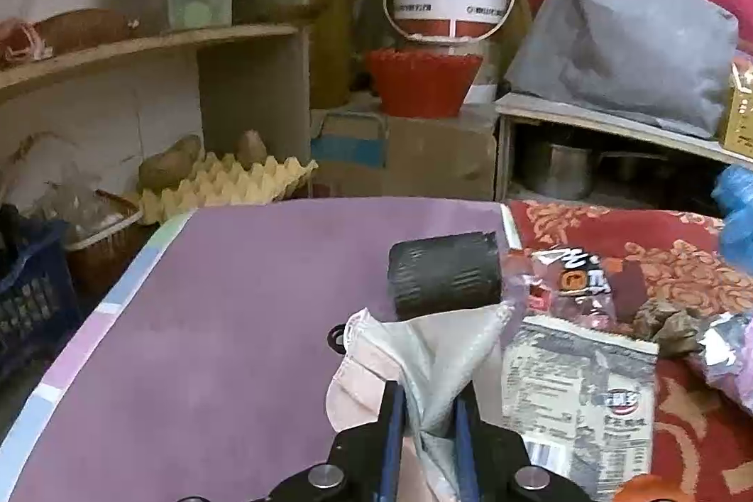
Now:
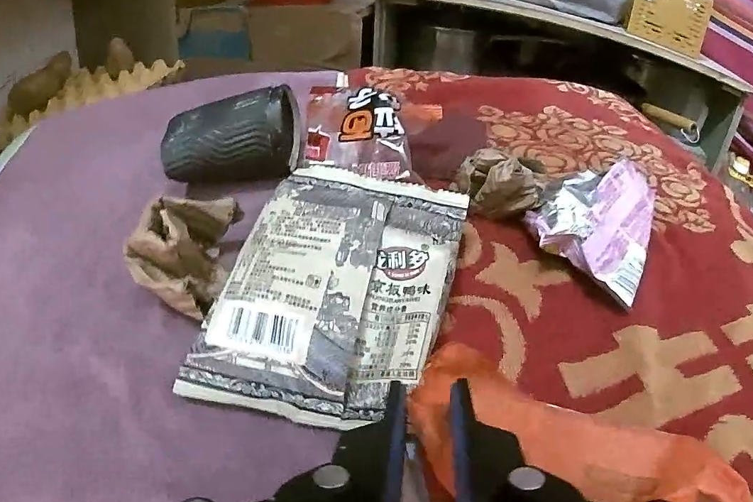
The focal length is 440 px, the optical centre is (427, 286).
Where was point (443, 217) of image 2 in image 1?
[641, 362]
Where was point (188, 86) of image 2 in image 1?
[358, 204]
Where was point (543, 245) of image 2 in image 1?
[709, 382]
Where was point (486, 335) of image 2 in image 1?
[671, 453]
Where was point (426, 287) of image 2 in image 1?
[642, 420]
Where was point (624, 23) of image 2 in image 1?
[720, 138]
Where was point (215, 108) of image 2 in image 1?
[434, 247]
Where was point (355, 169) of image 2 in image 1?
[570, 319]
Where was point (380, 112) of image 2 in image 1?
[593, 274]
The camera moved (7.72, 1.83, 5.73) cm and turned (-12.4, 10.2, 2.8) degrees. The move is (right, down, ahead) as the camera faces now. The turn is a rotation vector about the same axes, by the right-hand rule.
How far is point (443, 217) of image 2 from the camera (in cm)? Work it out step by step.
In image 1: (641, 362)
Lens distortion: too large to triangulate
Estimated depth ≈ 20.3 cm
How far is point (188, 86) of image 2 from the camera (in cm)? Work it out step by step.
In image 1: (358, 204)
Lens distortion: too large to triangulate
Estimated depth ≈ 35.3 cm
